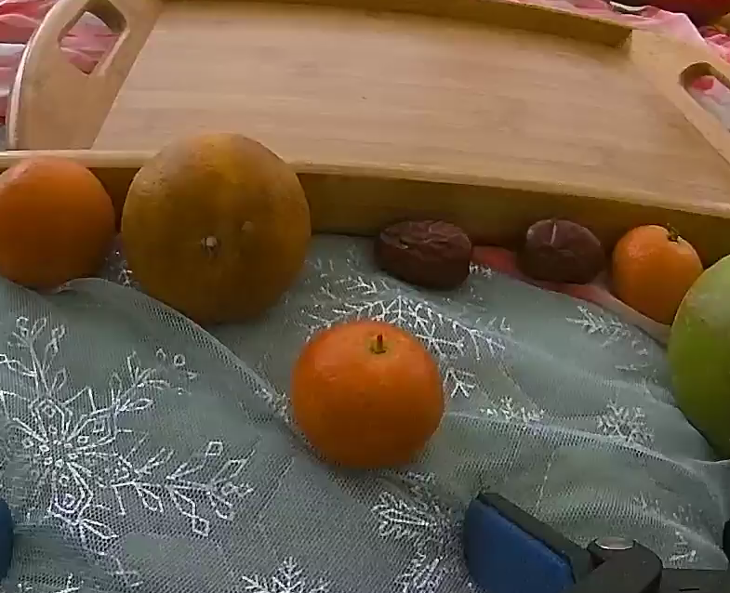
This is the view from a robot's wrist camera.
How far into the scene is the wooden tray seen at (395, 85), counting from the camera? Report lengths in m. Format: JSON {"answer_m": 0.316}
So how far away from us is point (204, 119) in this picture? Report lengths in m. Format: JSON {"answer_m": 0.268}
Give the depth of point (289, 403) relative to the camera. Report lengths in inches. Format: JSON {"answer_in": 6.5}
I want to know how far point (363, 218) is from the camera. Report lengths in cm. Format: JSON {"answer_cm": 22.0}
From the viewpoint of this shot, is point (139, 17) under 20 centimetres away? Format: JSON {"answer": false}
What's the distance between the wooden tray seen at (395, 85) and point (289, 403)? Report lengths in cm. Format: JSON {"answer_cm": 19.9}
